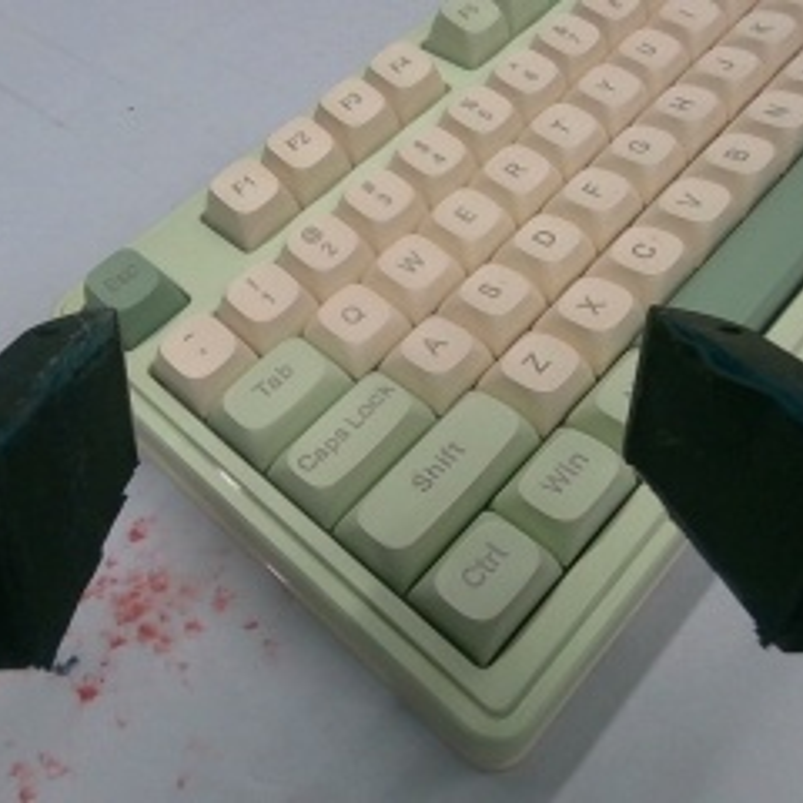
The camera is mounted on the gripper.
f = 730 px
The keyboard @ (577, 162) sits 7 in from the camera.
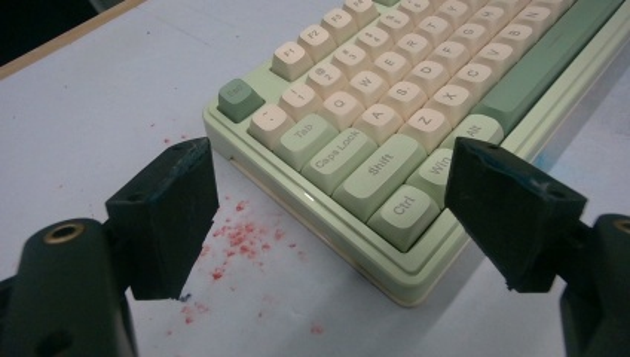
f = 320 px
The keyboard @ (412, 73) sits 6 in from the camera.
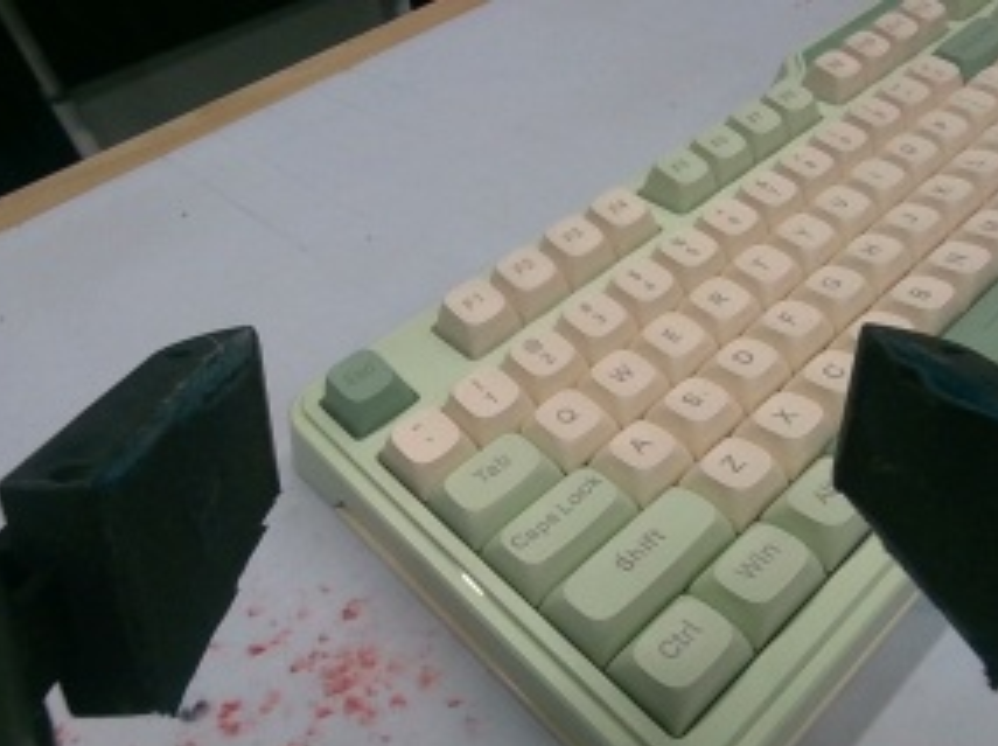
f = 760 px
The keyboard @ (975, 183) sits 9 in from the camera.
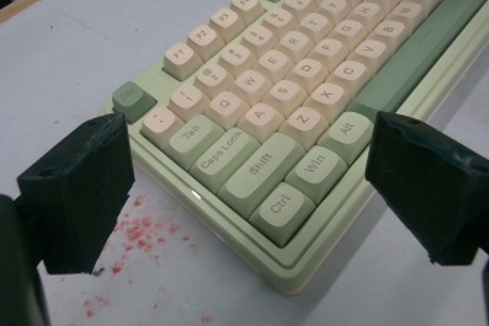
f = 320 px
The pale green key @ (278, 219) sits 5 in from the camera.
